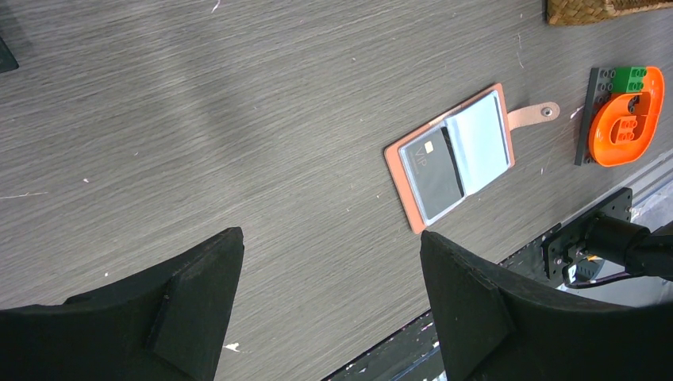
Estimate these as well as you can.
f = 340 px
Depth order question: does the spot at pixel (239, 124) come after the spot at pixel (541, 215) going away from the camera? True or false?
false
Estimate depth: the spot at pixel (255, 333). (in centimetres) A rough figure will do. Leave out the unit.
33
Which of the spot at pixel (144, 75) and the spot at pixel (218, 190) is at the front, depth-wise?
spot at pixel (144, 75)
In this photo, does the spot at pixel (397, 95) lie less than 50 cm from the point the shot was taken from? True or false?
true
